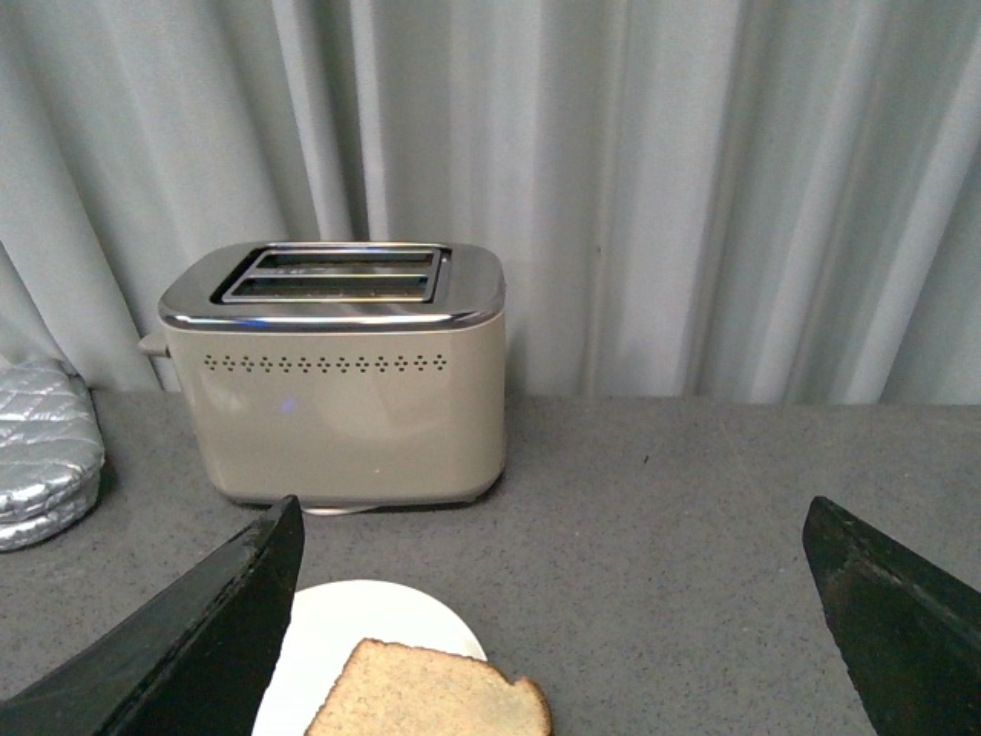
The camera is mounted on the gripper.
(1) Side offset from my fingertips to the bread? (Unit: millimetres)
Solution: left: 65 mm
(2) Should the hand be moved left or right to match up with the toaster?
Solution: left
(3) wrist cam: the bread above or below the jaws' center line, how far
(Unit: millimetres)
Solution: down: 263 mm
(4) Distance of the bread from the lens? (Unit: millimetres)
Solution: approx. 351 mm
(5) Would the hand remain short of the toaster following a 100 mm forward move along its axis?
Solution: yes
